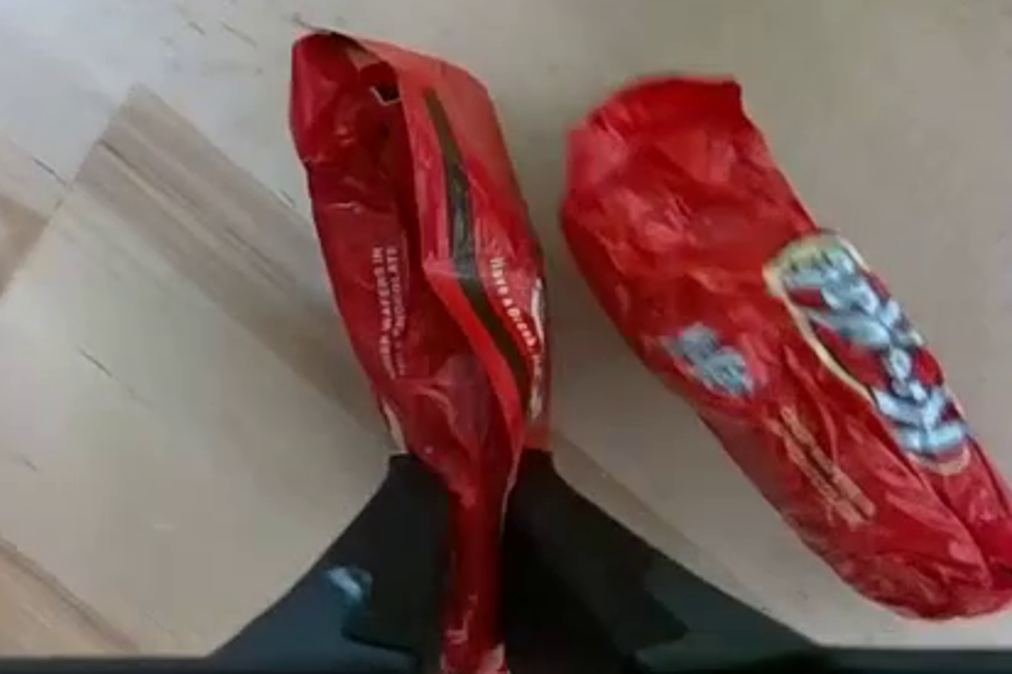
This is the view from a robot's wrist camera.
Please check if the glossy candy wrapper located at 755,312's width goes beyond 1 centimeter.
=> yes
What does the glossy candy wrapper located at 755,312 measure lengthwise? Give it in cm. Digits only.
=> 7.6
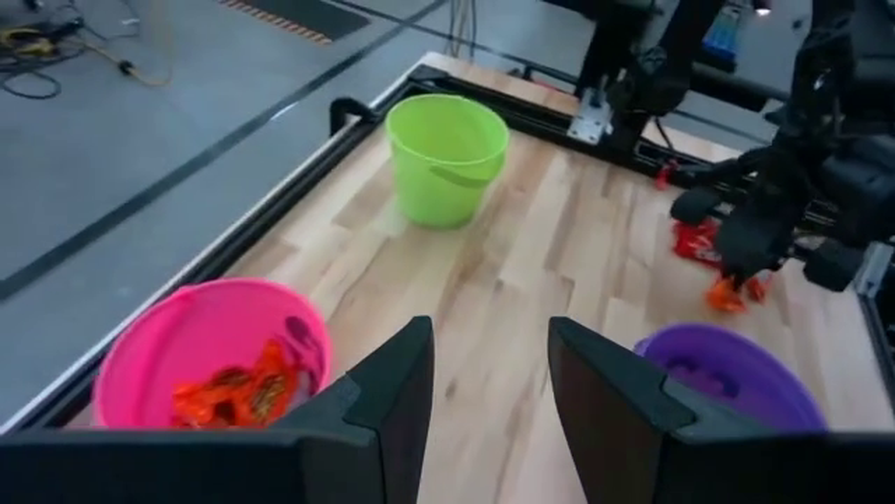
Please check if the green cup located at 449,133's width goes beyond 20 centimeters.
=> no
